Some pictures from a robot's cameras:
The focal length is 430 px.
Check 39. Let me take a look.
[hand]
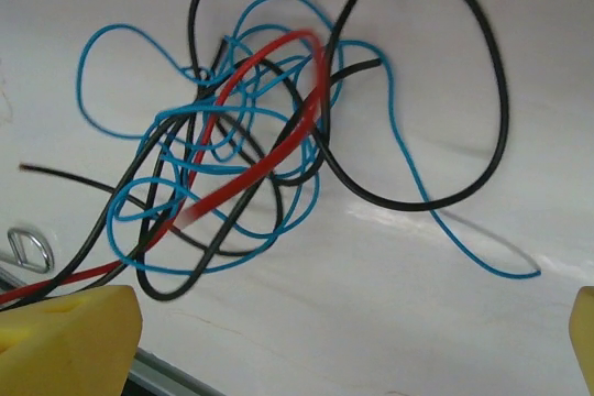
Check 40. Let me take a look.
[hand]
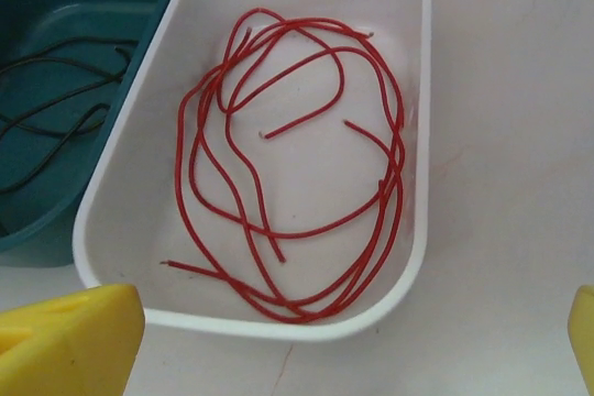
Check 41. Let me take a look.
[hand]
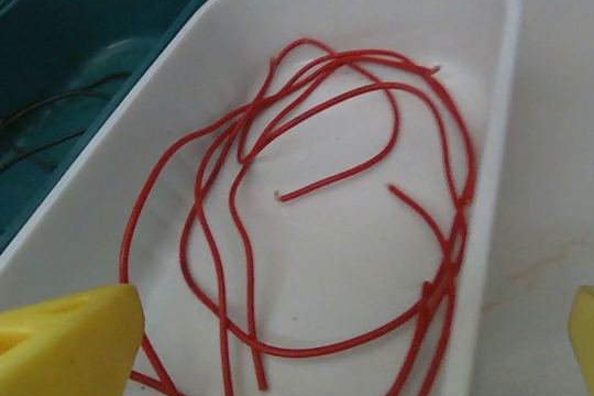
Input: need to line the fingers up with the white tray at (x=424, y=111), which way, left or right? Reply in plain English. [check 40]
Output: It's right for the white tray at (x=424, y=111).
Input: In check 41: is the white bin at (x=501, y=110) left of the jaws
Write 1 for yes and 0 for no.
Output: 0
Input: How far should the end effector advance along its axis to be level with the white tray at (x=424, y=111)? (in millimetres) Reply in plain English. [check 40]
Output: That'd be 139 mm.
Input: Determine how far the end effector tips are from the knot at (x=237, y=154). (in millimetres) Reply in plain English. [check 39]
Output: About 141 mm straight-line.
